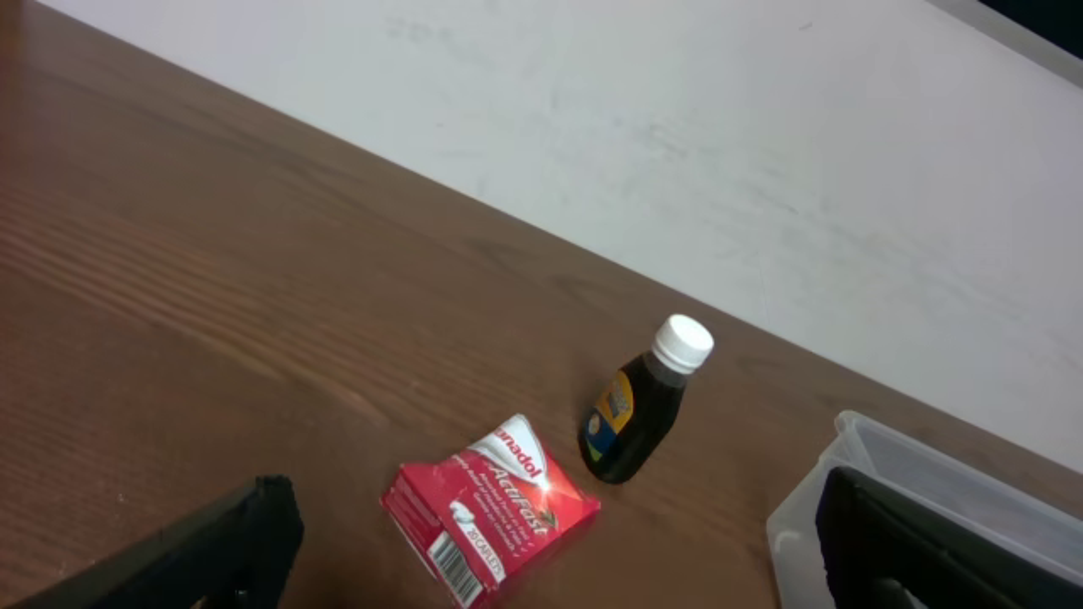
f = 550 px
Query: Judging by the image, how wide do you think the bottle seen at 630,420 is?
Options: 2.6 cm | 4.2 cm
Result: 4.2 cm
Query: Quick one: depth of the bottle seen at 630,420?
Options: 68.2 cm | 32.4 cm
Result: 32.4 cm
